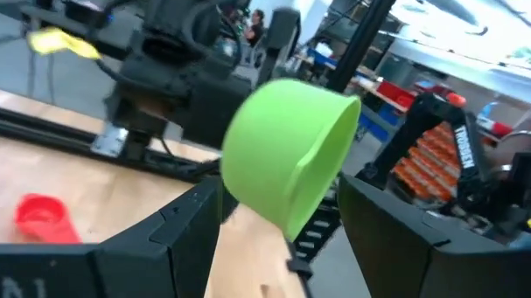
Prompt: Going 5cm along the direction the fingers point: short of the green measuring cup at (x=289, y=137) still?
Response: No

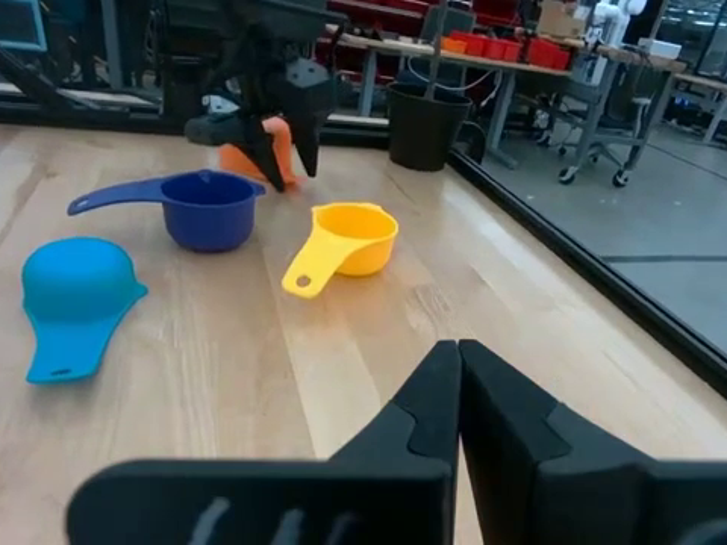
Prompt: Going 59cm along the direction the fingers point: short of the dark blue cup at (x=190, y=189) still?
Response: No

